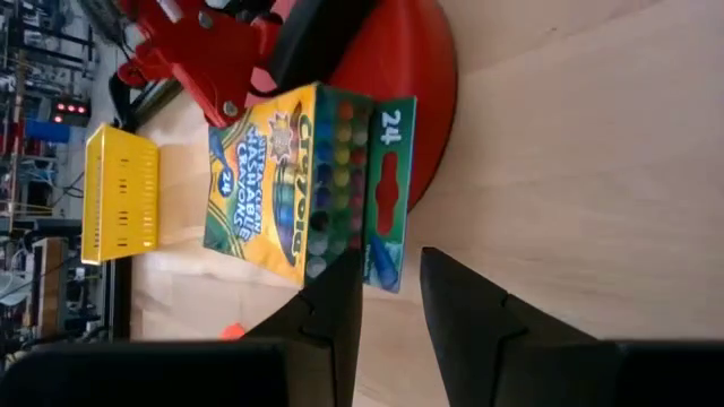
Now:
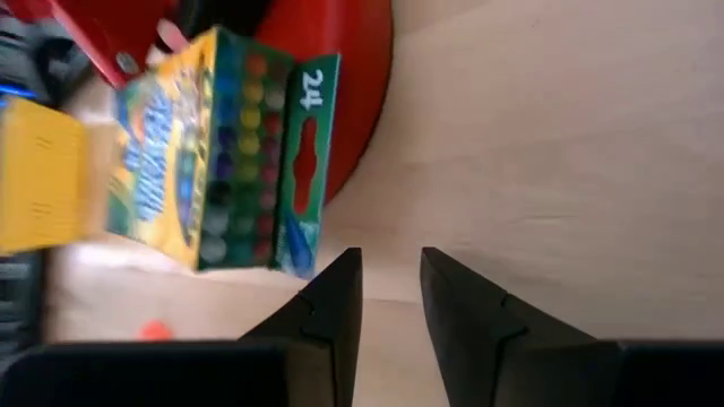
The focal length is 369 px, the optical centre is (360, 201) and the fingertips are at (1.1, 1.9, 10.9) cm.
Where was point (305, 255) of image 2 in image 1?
[391, 272]
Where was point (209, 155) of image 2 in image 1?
[311, 190]
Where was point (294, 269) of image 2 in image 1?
[381, 283]
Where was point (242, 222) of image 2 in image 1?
[338, 243]
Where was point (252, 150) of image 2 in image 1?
[344, 183]
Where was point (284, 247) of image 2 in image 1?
[370, 263]
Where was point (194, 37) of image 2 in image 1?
[291, 88]
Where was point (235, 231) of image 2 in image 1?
[333, 251]
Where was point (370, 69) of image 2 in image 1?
[438, 105]
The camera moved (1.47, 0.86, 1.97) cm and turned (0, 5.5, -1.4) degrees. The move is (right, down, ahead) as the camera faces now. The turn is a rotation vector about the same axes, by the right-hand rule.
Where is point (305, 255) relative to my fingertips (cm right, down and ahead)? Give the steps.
Match in image 1: (391, 272)
Lens distortion: small
Without the rotation = (391, 272) rotated by (0, -5.5, 1.4) degrees = (354, 272)
Shift in x = 354 - 305 = 49 px
Pixels from centre = 354 - 360 = -6 px
Depth = (focal length * move right - pixels from centre * move ahead) / shift = (369 * 1.47 - (-6) * 1.97) / 49 = (542.43 - (-11.82)) / 49 = 554.25 / 49 = 11.3 cm
Right of the camera = (x - centre x) * depth / focal length = (305 - 360) * 11.3 / 369 = -1.7 cm
Down from the camera = (y - centre y) * depth / focal length = (255 - 201) * 11.3 / 369 = 1.7 cm
From the fingertips = (right, down, depth) - fingertips = (-1.7, 1.7, 11.3) - (1.1, 1.9, 10.9) = (-2.8, -0.2, 0.4) cm
Between the fingers? maybe
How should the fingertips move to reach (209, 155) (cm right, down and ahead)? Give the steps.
Match in image 1: (311, 190)
Lens distortion: small
Without the rotation = (311, 190) rotated by (0, -5.5, 1.4) degrees = (275, 188)
Shift in x = 275 - 209 = 66 px
Pixels from centre = 275 - 360 = -85 px
Depth = (focal length * move right - pixels from centre * move ahead) / shift = (369 * 1.47 - (-85) * 1.97) / 66 = (542.43 - (-167.45)) / 66 = 709.88 / 66 = 10.8 cm
Right of the camera = (x - centre x) * depth / focal length = (209 - 360) * 10.8 / 369 = -4.4 cm
Down from the camera = (y - centre y) * depth / focal length = (155 - 201) * 10.8 / 369 = -1.3 cm
From the fingertips = (right, down, depth) - fingertips = (-4.4, -1.3, 10.8) - (1.1, 1.9, 10.9) = (-5.5, -3.2, -0.1) cm
Between the fingers? no
